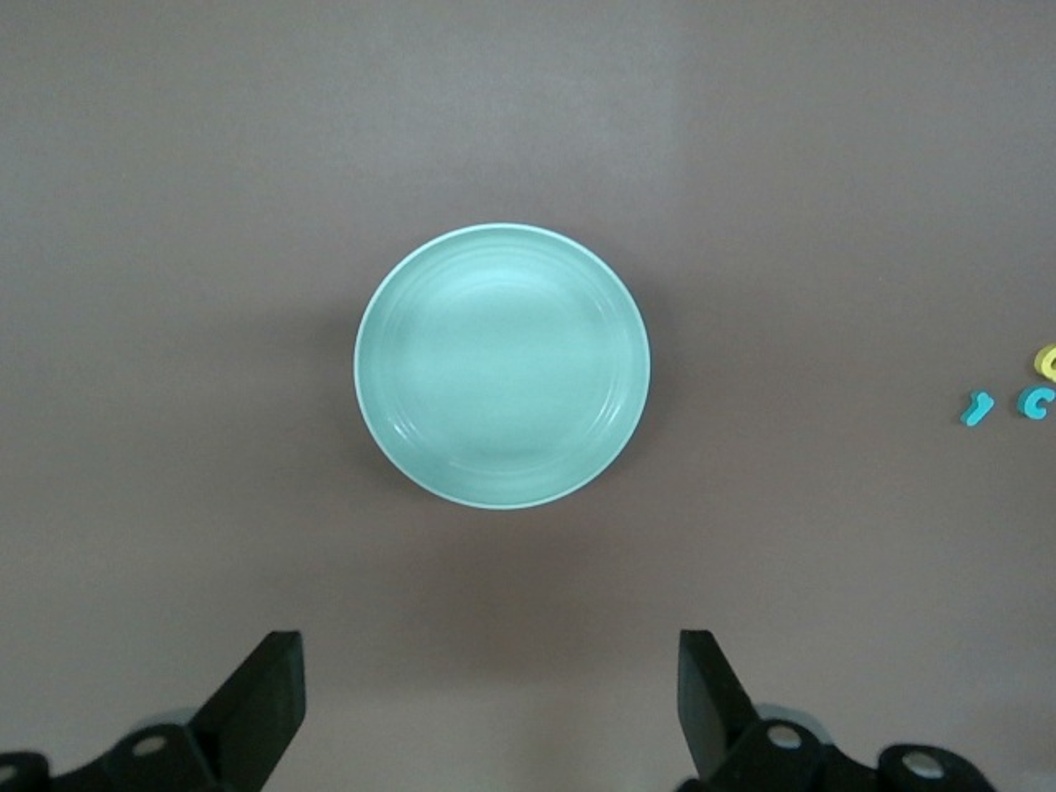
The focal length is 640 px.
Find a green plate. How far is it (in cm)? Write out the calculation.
Pixel: (500, 363)
Edges: (353, 366), (649, 366)
Size in the image = 649 - 353 = 296 px
Real size ≈ 19.7 cm
Distance = focal length · real size / size in the image = 640 · 19.7 / 296 = 42.6 cm
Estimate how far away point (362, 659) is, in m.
0.517
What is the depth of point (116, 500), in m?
0.462
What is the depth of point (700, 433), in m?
0.478
